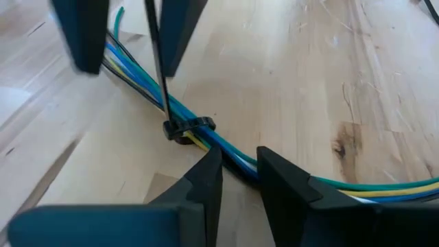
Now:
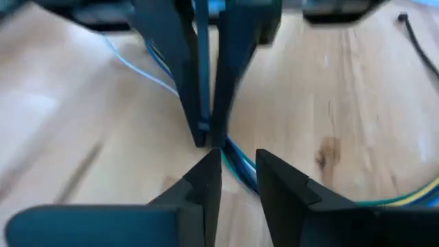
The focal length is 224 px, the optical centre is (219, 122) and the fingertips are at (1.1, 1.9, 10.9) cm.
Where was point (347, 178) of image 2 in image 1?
[373, 167]
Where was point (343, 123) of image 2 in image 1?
[361, 107]
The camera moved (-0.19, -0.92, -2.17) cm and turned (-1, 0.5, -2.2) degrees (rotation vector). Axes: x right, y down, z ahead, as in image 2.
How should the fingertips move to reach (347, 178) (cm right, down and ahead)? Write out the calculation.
In image 1: (373, 167)
Lens distortion: small
Corrected for the turn = (373, 167) rotated by (1, -0.5, 2.2) degrees = (368, 168)
Shift in x = 368 − 347 = 21 px
Pixels from centre = 368 − 219 = 149 px
Depth = (focal length × move right − pixels from centre × move ahead) ÷ shift = (224 × (-0.19) − 149 × (-2.17)) ÷ 21 = (-42.56 − (-323.33)) ÷ 21 = 280.77 ÷ 21 = 13.4 cm
Right of the camera = (x − centre x) × depth ÷ focal length = (347 − 219) × 13.4 ÷ 224 = 7.7 cm
Down from the camera = (y − centre y) × depth ÷ focal length = (178 − 122) × 13.4 ÷ 224 = 3.4 cm
Offset = (right, down, depth) − fingertips = (7.7, 3.4, 13.4) − (1.1, 1.9, 10.9) = (6.6, 1.5, 2.5) cm
Would the fingertips close on that exact spot? no
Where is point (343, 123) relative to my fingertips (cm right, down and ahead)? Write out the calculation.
In image 1: (361, 107)
Lens distortion: small
Corrected for the turn = (361, 107) rotated by (1, -0.5, 2.2) degrees = (359, 109)
Shift in x = 359 − 343 = 16 px
Pixels from centre = 359 − 219 = 140 px
Depth = (focal length × move right − pixels from centre × move ahead) ÷ shift = (224 × (-0.19) − 140 × (-2.17)) ÷ 16 = (-42.56 − (-303.8)) ÷ 16 = 261.24 ÷ 16 = 16.3 cm
Right of the camera = (x − centre x) × depth ÷ focal length = (343 − 219) × 16.3 ÷ 224 = 9.0 cm
Down from the camera = (y − centre y) × depth ÷ focal length = (123 − 122) × 16.3 ÷ 224 = 0.1 cm
Offset = (right, down, depth) − fingertips = (9.0, 0.1, 16.3) − (1.1, 1.9, 10.9) = (7.9, -1.8, 5.4) cm
Would the fingertips close on that exact spot? no
